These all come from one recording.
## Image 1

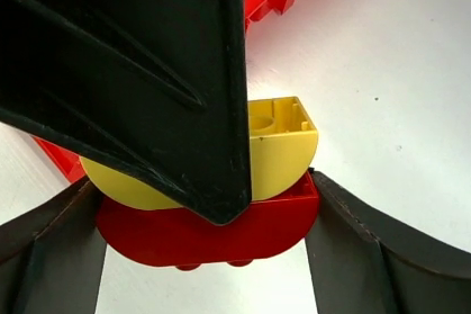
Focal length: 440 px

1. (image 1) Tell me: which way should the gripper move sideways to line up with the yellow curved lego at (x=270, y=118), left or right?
Right
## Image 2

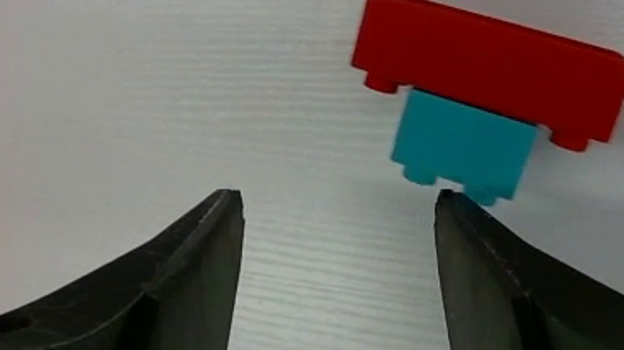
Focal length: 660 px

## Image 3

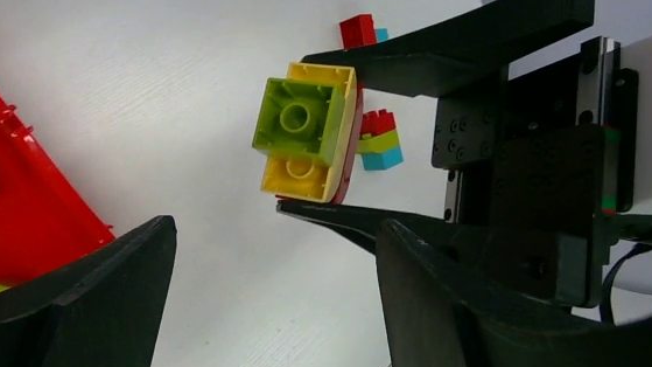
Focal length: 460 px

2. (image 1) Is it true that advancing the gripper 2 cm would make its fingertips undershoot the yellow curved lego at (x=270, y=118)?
No
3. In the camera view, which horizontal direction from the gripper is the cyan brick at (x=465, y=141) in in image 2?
Right
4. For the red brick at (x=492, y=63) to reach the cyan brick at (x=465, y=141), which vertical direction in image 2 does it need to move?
Down
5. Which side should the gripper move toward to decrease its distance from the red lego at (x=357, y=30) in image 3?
Right
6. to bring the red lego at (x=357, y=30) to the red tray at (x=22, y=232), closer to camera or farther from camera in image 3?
Closer
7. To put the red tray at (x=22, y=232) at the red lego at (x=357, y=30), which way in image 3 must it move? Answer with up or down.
Up
